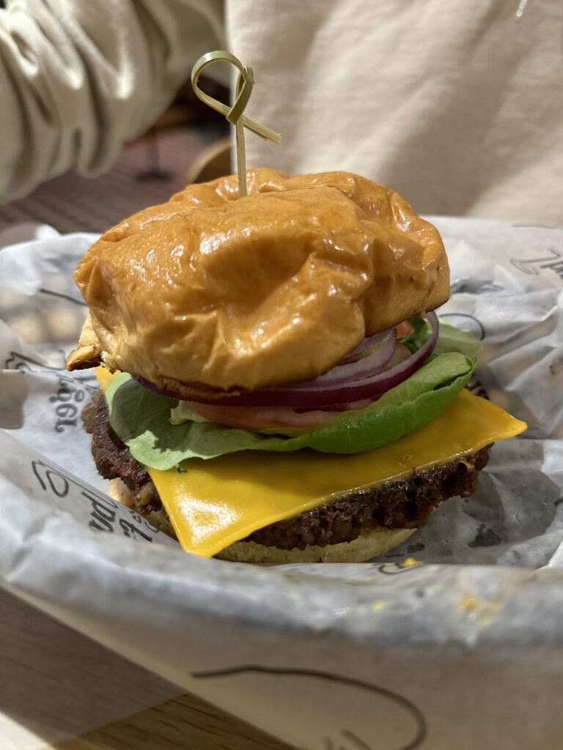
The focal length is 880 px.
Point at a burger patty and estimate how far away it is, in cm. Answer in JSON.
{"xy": [316, 521], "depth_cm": 23.8}
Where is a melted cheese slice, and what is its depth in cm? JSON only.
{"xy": [309, 475], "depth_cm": 24.2}
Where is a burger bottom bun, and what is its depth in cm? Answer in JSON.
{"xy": [276, 554], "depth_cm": 24.7}
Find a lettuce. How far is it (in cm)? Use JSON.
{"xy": [328, 436], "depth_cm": 23.8}
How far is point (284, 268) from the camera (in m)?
0.220
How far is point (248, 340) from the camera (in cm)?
21.8
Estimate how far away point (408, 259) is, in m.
0.234
